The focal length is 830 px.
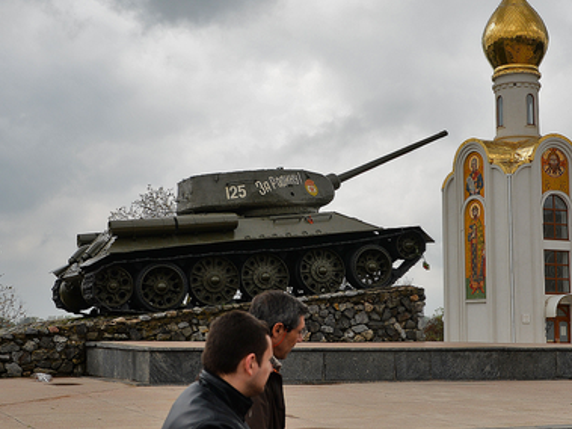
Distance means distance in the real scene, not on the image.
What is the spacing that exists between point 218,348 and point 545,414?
6193 millimetres

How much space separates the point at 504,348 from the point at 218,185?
7.94 m

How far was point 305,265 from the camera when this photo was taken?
18444 mm

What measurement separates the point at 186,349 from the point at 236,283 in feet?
24.0

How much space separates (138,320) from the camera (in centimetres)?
1548

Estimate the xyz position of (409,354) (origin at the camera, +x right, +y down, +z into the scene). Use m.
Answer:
(1.82, 2.06, 12.13)

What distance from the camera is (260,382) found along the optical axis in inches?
105

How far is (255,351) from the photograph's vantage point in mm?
2660

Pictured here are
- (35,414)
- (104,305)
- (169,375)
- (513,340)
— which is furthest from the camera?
(513,340)

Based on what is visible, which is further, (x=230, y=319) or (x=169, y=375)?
(x=169, y=375)

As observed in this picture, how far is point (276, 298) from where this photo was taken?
3.54 metres

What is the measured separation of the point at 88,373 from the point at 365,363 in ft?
16.9

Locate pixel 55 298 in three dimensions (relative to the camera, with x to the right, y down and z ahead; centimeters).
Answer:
(-564, 205, 2038)

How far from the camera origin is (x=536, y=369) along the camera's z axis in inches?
509

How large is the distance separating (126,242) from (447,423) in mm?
10818

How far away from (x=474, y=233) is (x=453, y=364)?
10.5m

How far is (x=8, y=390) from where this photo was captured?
11.0 metres

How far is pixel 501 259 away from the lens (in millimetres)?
21656

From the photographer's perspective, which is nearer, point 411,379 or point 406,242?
point 411,379

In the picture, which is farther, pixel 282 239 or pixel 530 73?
pixel 530 73

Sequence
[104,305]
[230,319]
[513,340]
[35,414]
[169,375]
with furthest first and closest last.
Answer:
[513,340] → [104,305] → [169,375] → [35,414] → [230,319]

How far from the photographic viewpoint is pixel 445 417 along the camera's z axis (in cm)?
765

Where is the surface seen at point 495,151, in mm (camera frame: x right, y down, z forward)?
(5711, -1704, 22369)
